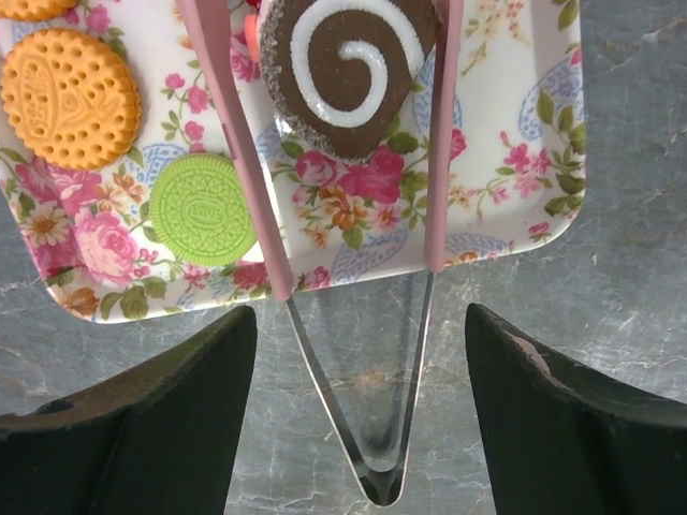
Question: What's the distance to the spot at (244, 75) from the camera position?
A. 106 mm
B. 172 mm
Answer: B. 172 mm

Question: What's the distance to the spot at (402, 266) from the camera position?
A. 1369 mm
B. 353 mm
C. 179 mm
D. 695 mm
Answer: C. 179 mm

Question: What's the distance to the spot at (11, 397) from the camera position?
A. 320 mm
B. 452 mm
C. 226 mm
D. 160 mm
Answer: C. 226 mm

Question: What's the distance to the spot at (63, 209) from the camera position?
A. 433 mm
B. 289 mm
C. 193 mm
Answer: C. 193 mm

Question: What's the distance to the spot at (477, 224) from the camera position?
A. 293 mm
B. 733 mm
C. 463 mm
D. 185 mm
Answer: D. 185 mm

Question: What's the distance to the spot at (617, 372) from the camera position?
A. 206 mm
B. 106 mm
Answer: A. 206 mm

